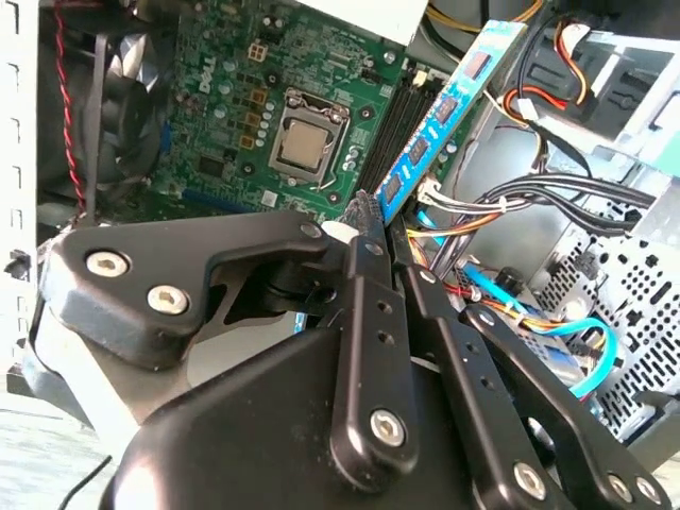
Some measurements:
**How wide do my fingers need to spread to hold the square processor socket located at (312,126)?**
48 millimetres

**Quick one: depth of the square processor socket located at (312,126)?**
323 millimetres

